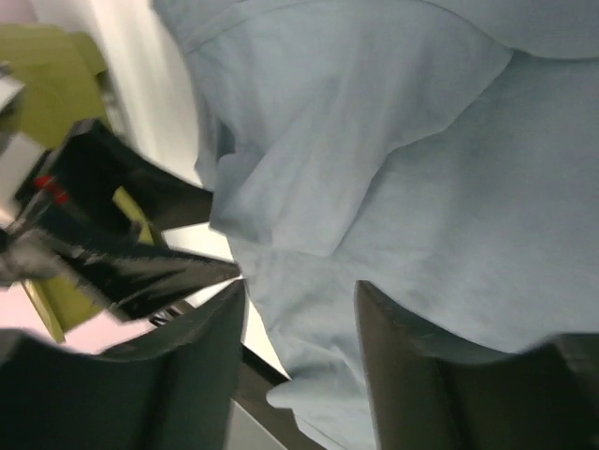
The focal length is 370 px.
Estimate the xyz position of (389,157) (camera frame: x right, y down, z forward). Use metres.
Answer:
(0.052, -0.047, 0.223)

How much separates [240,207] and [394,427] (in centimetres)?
24.1

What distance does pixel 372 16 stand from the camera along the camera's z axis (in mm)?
191

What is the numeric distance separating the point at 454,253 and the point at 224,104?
22.8 cm

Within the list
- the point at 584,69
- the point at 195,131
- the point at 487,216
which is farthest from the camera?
the point at 195,131

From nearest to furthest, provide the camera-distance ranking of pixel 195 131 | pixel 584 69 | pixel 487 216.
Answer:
pixel 584 69, pixel 487 216, pixel 195 131

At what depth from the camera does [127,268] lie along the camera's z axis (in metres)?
0.232

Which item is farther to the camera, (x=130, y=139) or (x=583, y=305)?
(x=130, y=139)

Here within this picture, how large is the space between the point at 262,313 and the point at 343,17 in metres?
0.299

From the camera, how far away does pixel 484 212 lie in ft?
0.642

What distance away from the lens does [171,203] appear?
0.977 ft

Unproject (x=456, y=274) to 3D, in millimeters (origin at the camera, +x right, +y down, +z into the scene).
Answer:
(94, 25, 224)

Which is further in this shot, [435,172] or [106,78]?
[106,78]

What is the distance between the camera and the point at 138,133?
1.505 ft

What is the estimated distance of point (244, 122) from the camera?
0.307m

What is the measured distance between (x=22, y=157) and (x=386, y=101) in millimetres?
218

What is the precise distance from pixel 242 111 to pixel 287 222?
0.102 metres

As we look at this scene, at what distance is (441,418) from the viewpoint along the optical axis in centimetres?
6.0

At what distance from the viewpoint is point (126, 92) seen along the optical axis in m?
0.431

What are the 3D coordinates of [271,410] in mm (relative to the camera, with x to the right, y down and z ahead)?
(-49, 253, 515)

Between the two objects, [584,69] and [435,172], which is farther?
[435,172]

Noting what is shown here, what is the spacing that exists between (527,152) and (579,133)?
2.2cm

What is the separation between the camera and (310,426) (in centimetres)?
43.8
